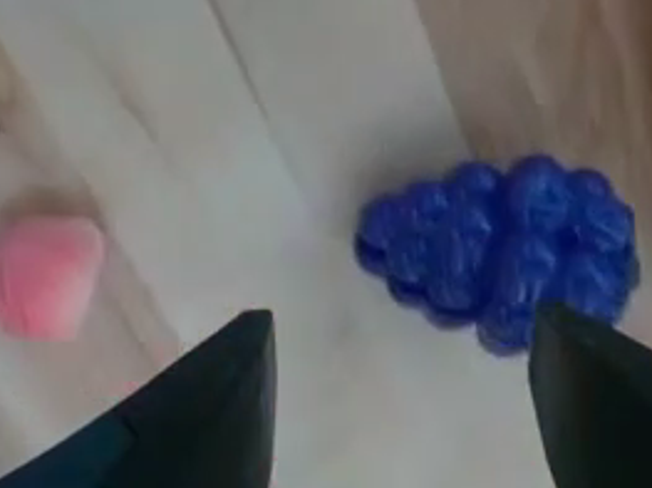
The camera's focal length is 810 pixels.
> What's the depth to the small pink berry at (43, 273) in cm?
Approximately 16.6 cm.
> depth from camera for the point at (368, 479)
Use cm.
I'd estimate 23.8 cm.
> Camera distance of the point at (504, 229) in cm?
Maybe 17.4 cm.
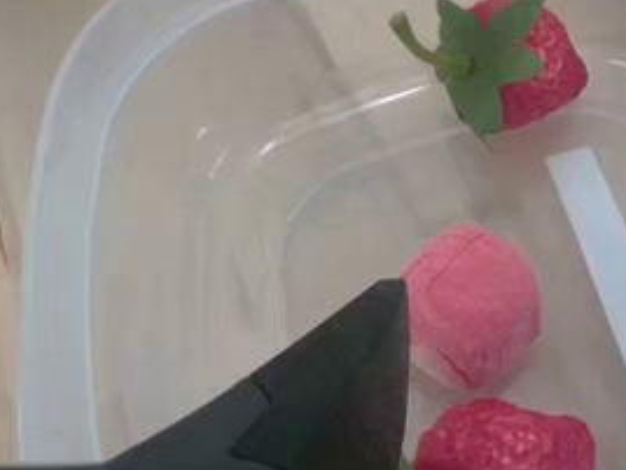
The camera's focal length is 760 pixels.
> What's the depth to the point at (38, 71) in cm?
Approximately 22.7 cm.
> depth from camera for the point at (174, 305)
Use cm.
I'd estimate 18.4 cm.
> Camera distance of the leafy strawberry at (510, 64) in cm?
Maybe 15.9 cm.
